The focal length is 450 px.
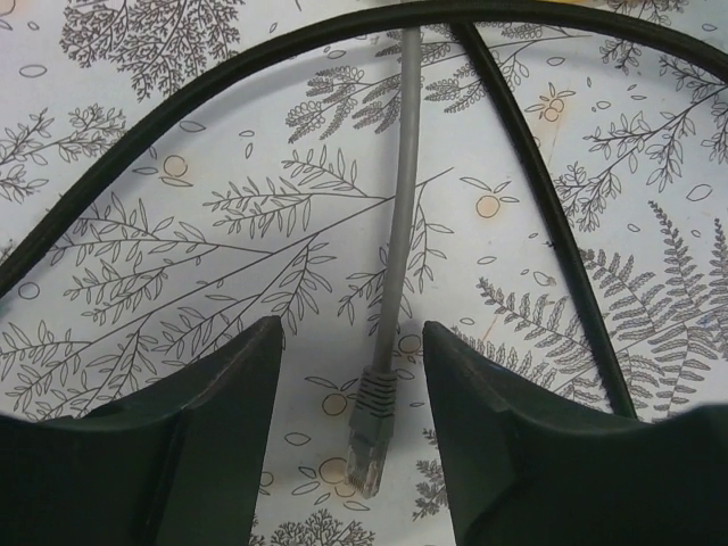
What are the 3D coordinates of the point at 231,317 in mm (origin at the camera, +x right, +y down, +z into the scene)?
(-42, 14, 151)

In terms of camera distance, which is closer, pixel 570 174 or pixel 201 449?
pixel 201 449

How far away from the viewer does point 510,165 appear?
0.158 m

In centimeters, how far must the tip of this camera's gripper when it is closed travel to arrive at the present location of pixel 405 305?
2.2

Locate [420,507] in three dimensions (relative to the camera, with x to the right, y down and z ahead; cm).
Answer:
(2.4, 8.4, 16.2)

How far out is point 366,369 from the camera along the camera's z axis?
0.152 m

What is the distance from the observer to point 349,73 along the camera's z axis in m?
0.150

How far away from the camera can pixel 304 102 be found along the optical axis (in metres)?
0.149

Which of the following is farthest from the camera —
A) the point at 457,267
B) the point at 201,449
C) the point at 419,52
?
the point at 457,267

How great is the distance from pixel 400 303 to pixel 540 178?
0.066 metres

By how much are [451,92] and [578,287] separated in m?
0.083

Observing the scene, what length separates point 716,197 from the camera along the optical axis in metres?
0.167

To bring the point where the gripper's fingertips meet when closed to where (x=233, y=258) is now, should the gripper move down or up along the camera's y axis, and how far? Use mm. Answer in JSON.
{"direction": "up", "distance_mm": 24}

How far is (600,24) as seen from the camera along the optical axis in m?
0.133

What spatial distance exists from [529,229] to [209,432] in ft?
0.416

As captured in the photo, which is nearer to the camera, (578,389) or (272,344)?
(272,344)

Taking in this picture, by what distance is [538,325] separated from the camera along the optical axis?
0.162m

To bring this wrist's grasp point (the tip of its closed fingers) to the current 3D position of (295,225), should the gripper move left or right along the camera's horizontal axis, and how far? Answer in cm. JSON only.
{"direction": "left", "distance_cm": 1.9}

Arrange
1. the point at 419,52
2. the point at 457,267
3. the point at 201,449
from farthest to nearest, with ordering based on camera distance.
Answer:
the point at 457,267 > the point at 419,52 > the point at 201,449

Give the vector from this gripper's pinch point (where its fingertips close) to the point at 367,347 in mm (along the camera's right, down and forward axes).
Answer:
(6, 7, 7)

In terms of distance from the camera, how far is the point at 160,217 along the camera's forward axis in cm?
14.6

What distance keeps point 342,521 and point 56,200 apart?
146 mm

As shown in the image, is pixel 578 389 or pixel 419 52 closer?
pixel 419 52

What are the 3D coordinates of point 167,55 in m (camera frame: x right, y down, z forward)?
(-0.061, -0.072, 0.143)

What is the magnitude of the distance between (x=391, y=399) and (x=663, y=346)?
0.109 metres

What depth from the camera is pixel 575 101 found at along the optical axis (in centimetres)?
15.9

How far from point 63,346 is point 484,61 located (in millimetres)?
169
